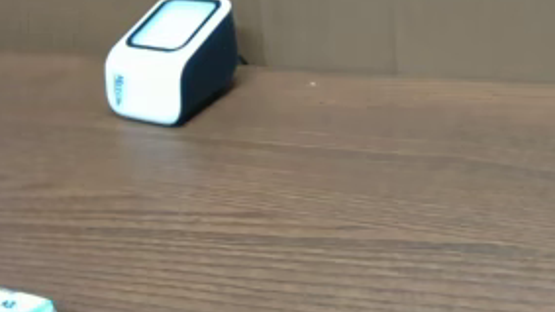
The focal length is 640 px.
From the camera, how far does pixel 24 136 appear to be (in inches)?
23.94

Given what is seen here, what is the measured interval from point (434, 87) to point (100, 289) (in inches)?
14.11

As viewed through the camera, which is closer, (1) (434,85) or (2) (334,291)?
(2) (334,291)

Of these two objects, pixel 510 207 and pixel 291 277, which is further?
pixel 510 207

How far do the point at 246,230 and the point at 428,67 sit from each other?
0.290 meters

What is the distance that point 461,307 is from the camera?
0.352m

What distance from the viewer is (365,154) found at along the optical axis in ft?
1.664

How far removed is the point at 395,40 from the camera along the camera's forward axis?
62.6 cm

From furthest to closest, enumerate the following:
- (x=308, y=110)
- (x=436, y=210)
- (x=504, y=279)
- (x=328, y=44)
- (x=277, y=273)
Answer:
(x=328, y=44) > (x=308, y=110) > (x=436, y=210) > (x=277, y=273) > (x=504, y=279)

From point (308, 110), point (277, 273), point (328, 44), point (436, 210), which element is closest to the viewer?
point (277, 273)

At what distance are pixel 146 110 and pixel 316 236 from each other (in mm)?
243

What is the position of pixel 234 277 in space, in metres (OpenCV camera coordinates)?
(-0.025, 0.073, 0.398)

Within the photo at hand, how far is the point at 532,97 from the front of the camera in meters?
0.560

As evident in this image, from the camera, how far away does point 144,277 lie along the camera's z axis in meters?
0.409

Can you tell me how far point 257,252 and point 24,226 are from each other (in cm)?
17.8

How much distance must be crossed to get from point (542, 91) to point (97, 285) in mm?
414

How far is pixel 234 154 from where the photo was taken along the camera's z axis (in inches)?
20.94

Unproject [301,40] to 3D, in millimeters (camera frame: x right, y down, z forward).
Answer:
(26, -123, 669)

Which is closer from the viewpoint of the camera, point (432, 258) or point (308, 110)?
point (432, 258)

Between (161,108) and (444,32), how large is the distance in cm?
27.7

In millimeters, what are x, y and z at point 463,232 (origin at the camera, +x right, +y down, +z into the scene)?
(121, 49, 408)

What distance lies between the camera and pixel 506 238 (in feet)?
1.301

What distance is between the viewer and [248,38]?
69.5 cm
